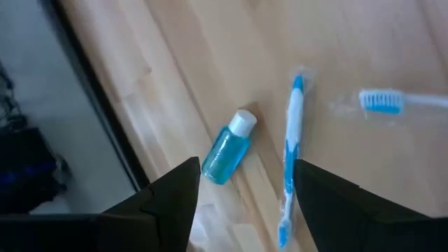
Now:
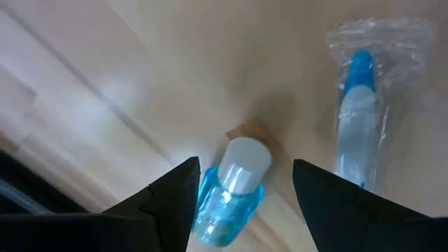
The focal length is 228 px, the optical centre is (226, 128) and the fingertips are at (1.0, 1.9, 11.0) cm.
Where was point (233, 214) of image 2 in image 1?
[229, 153]
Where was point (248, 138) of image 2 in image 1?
[247, 110]
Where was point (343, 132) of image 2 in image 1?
[289, 116]
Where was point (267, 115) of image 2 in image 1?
[259, 100]
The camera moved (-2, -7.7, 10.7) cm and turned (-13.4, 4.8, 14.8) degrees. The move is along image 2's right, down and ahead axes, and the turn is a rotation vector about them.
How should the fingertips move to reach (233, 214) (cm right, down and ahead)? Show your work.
In image 1: (229, 153)
Lens distortion: small
With the camera's turn undone = (229, 153) rotated by (13.4, -4.8, -14.8) degrees = (209, 101)
Parallax in y = 101 − 214 = -113 px
Pixels from centre = 101 − 128 = -27 px
Depth = (focal length × move down − pixels from centre × move ahead) / parallax = (228 × (-7.7) − (-27) × 10.7) / (-113) = (-1755.6 − (-288.9)) / (-113) = -1466.7 / (-113) = 13.0 cm
Right of the camera = (x − centre x) × depth / focal length = (233 − 226) × 13.0 / 228 = 0.4 cm
Down from the camera = (y − centre y) × depth / focal length = (214 − 128) × 13.0 / 228 = 4.9 cm
From the fingertips = (right, down, depth) − fingertips = (0.4, 4.9, 13.0) − (1.0, 1.9, 11.0) = (-0.6, 3.0, 2.0) cm
Between the fingers? no
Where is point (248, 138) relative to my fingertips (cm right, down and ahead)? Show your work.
In image 1: (247, 110)
Lens distortion: small
With the camera's turn undone = (247, 110) rotated by (13.4, -4.8, -14.8) degrees = (216, 52)
Parallax in y = 52 − 138 = -86 px
Pixels from centre = 52 − 128 = -76 px
Depth = (focal length × move down − pixels from centre × move ahead) / parallax = (228 × (-7.7) − (-76) × 10.7) / (-86) = (-1755.6 − (-813.2)) / (-86) = -942.4 / (-86) = 11.0 cm
Right of the camera = (x − centre x) × depth / focal length = (248 − 226) × 11.0 / 228 = 1.1 cm
Down from the camera = (y − centre y) × depth / focal length = (138 − 128) × 11.0 / 228 = 0.5 cm
From the fingertips = (right, down, depth) − fingertips = (1.1, 0.5, 11.0) − (1.0, 1.9, 11.0) = (0.1, -1.4, 0.0) cm
Between the fingers? maybe
